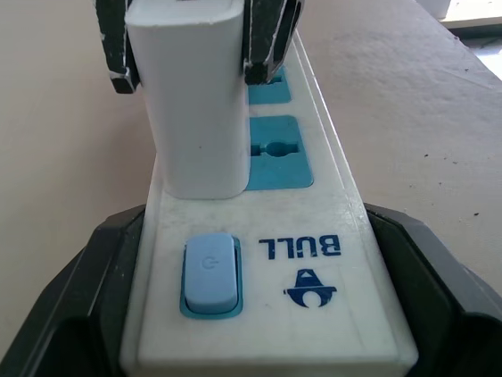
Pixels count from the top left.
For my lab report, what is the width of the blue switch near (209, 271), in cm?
Approx. 1.1 cm
